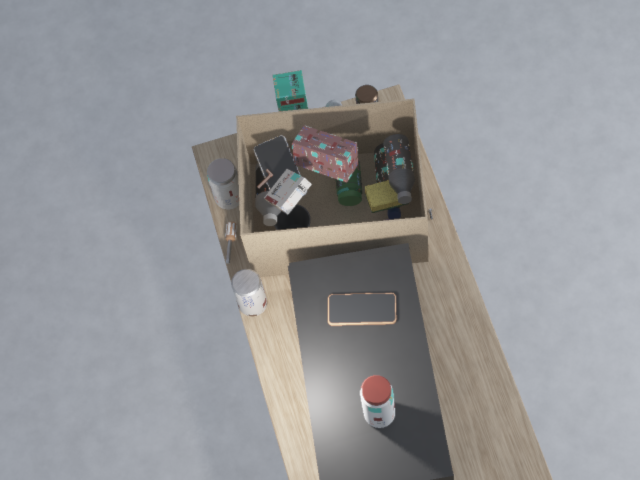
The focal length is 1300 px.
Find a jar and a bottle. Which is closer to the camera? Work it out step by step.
Jar: pixel (377, 401), depth ~ 247.7 cm
Bottle: pixel (399, 166), depth ~ 284.7 cm
Depths: 247.7 < 284.7
Closer: jar
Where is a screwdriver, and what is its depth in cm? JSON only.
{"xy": [230, 238], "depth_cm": 299.0}
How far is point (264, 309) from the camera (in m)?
2.918
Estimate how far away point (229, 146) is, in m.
3.122
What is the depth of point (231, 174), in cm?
293.5
